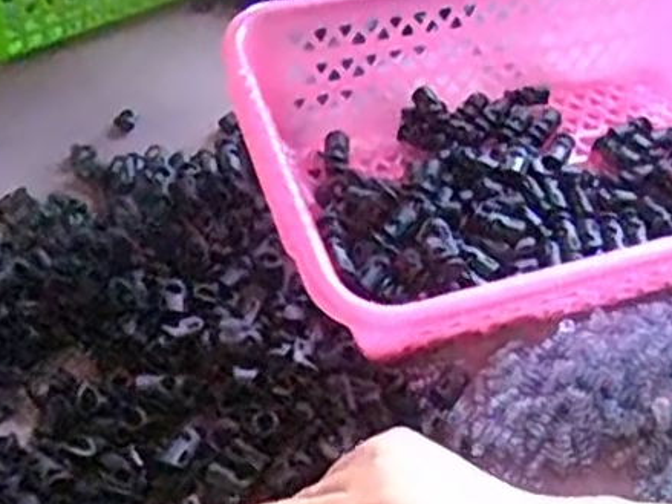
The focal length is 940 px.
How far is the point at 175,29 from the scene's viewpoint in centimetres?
63.8

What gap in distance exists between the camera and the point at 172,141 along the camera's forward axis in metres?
0.55

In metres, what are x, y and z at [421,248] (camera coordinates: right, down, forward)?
(0.042, -0.002, 0.459)

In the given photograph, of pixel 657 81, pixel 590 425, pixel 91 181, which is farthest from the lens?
pixel 657 81

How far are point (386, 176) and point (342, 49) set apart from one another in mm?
76

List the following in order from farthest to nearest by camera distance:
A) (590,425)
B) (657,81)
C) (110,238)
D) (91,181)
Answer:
(657,81)
(91,181)
(110,238)
(590,425)

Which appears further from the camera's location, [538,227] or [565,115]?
[565,115]

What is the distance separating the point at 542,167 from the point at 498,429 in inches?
6.71

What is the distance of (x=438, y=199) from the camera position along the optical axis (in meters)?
0.50

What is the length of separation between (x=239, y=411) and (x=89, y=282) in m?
0.10

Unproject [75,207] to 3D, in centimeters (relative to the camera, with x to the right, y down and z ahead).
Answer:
(-13.7, -2.4, 50.6)

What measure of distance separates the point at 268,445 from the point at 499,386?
0.358ft

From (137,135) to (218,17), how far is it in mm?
136

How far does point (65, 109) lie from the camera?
1.877 feet

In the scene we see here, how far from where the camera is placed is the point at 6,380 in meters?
0.43

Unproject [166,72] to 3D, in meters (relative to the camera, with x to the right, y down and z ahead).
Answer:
(-0.108, -0.115, 0.604)

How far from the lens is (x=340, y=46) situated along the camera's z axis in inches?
20.68

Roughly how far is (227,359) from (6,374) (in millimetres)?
97

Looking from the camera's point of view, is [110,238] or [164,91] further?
[164,91]

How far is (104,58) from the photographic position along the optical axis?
0.61 metres

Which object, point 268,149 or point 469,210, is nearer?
point 268,149

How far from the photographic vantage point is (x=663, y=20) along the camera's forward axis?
1.861 ft

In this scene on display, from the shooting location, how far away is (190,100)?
0.58 meters
